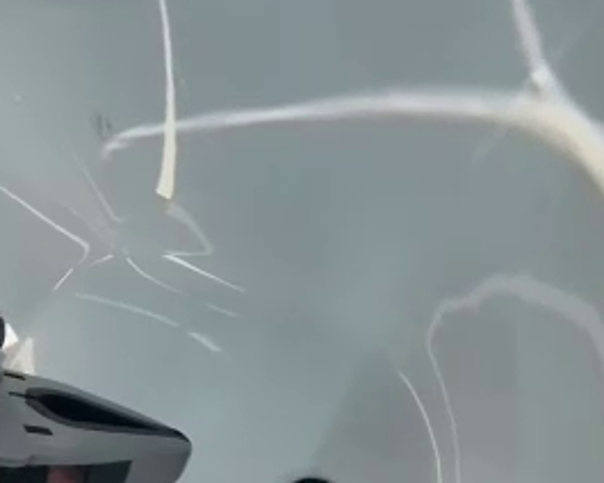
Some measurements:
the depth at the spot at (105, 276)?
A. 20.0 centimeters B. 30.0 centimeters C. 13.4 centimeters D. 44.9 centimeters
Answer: D. 44.9 centimeters
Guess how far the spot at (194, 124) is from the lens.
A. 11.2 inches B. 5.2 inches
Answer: A. 11.2 inches
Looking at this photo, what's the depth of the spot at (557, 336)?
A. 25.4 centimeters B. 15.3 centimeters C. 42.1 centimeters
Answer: B. 15.3 centimeters
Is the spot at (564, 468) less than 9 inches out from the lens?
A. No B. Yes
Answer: B. Yes
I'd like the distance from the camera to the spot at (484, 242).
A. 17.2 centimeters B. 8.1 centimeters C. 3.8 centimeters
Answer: A. 17.2 centimeters
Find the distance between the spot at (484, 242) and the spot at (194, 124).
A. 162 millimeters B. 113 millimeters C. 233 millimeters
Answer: C. 233 millimeters
